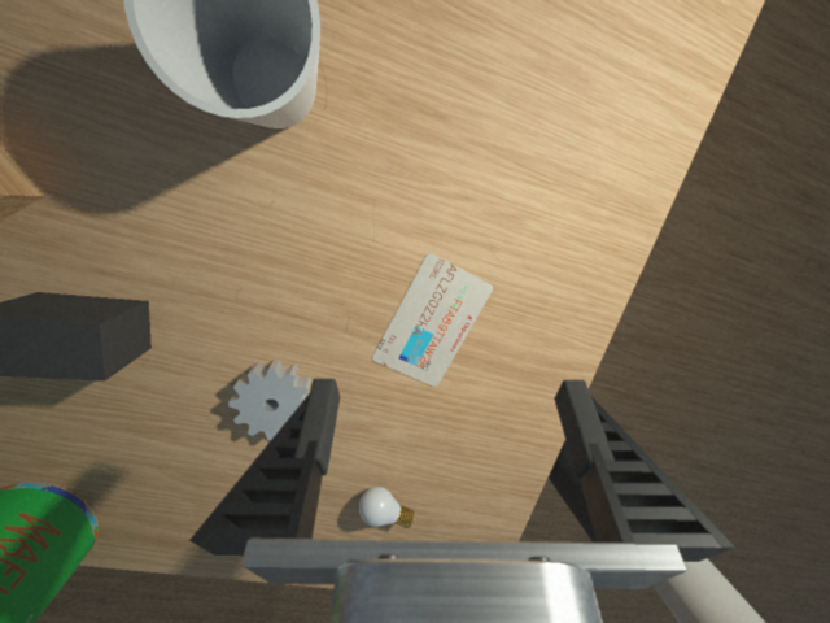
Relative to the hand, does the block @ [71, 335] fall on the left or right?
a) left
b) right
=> a) left
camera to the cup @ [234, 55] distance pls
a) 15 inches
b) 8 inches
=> b) 8 inches
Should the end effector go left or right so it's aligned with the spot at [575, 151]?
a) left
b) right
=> b) right
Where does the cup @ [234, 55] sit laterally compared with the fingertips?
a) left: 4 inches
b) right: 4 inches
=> a) left: 4 inches
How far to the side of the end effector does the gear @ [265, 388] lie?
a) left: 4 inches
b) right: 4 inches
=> a) left: 4 inches
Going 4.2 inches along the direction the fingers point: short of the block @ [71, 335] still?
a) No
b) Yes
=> a) No
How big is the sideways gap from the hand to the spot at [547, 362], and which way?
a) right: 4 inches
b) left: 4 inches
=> a) right: 4 inches
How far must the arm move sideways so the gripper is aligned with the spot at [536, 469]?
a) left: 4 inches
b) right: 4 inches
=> b) right: 4 inches
